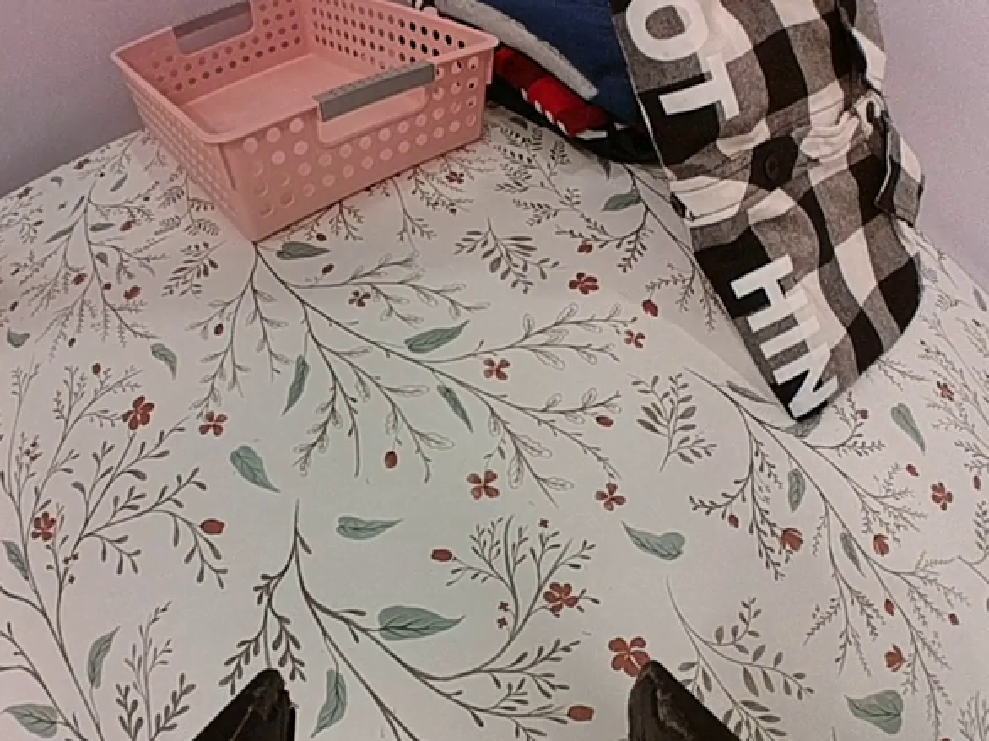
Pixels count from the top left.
How far do the fingertips need to slide left or right to match up with the black-and-white checked shirt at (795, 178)? A rough figure will do.
=> 17 cm to the right
how far do I still have to push forward to be even with the black-and-white checked shirt
A rough figure will do.
=> roughly 20 cm
